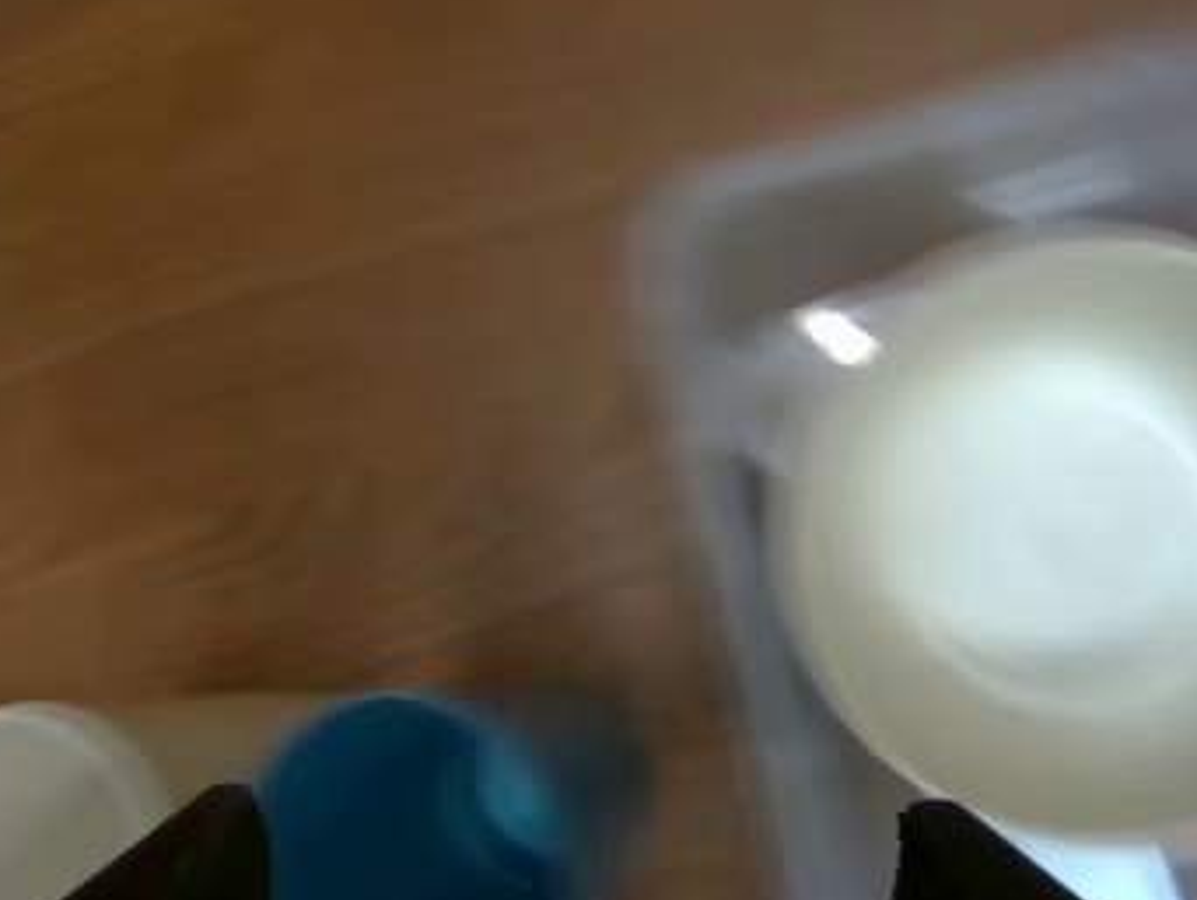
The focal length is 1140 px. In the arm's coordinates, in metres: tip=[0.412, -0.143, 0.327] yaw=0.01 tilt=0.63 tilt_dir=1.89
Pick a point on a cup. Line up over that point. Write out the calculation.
Cup: pixel (453, 807)
Where the gripper would land: (781, 653)
Error right in the picture ≈ -0.117 m
Error up in the picture ≈ -0.056 m
Picture right, in the arm's axes = (cos(yaw), sin(yaw)) = (cos(0.01), sin(0.01)) = (1.000, 0.010)
Picture up, in the arm's axes = (-sin(yaw), cos(yaw)) = (-0.010, 1.000)
Move = error right × picture right + error up × picture up = -0.117 × (1.000, 0.010) + (-0.056) × (-0.010, 1.000) = (-0.116, -0.057) m
Target = tip + move = (0.412, -0.143) + (-0.116, -0.057) = (0.296, -0.200) m
Length of the move = √((-0.116)² + (-0.057)²) = 0.129 m
Lined up already (within 0.02 m)? 0.129 ≥ 0.02, so no
